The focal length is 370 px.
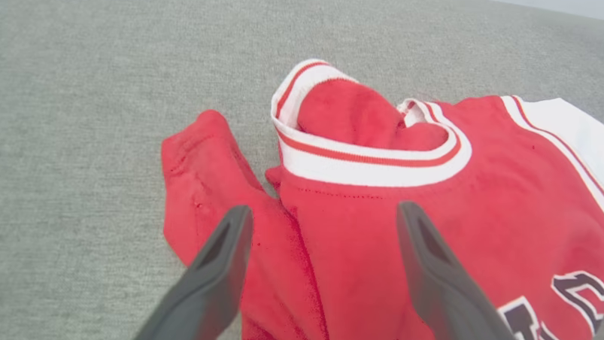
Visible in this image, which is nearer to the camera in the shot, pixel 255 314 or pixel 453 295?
pixel 453 295

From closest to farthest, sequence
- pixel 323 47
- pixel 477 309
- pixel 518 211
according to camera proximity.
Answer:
pixel 477 309 < pixel 518 211 < pixel 323 47

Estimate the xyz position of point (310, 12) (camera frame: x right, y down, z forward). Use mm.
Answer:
(8, -140, 334)

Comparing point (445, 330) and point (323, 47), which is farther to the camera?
point (323, 47)

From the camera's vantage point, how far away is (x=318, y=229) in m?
0.155

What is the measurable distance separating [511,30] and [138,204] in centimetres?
38.1

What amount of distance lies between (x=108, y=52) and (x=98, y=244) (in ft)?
0.488

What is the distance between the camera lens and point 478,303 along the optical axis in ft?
0.223

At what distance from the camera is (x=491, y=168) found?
7.81 inches

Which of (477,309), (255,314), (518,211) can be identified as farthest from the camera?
(518,211)

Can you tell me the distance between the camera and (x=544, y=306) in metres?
0.152

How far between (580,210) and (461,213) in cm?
8.5

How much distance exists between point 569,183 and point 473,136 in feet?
0.220

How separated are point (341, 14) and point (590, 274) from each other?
28.0cm

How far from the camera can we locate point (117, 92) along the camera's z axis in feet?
0.802

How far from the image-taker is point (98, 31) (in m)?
0.285

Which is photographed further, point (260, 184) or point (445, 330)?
point (260, 184)

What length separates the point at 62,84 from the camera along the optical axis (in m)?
0.247

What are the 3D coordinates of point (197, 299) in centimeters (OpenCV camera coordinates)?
(-2.0, 2.5, 7.3)

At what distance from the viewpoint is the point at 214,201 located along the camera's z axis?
17.8 cm

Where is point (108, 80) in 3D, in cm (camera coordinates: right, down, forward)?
(-12.3, -5.7, 25.1)

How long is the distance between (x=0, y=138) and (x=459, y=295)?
251 millimetres

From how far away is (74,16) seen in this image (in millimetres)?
296
